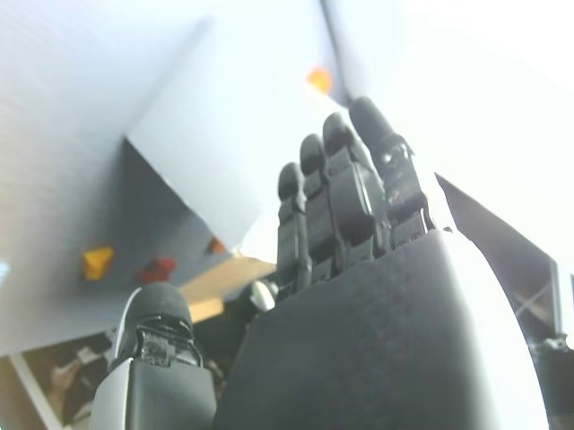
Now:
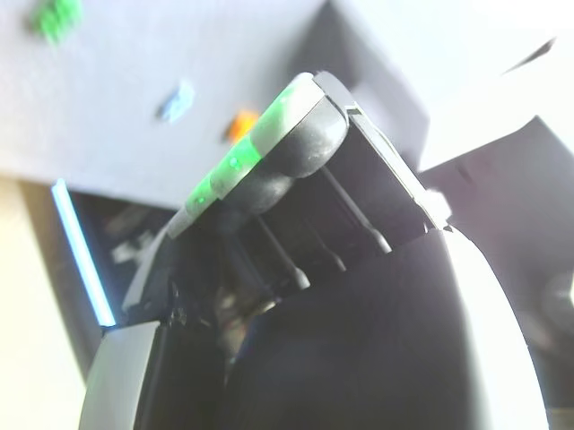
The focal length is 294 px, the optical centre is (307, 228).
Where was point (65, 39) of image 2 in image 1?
out of view
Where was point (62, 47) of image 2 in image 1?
out of view
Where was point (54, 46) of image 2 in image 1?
out of view
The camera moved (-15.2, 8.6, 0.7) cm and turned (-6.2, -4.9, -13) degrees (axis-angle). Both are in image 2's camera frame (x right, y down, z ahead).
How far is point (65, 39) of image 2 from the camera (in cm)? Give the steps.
In image 1: out of view, so can't triangulate
Depth ≈ 21.4 cm
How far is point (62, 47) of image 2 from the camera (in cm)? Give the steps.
In image 1: out of view, so can't triangulate
Depth ≈ 21.6 cm
